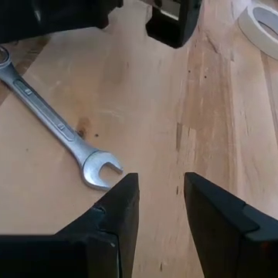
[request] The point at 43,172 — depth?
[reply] 13.9 centimetres
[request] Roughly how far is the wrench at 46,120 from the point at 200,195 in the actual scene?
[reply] 11.0 centimetres
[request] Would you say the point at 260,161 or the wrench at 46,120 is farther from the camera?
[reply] the point at 260,161
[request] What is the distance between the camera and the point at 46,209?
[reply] 12.9 centimetres
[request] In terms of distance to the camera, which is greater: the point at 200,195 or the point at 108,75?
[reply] the point at 108,75
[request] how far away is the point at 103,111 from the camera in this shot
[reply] 17.8 centimetres
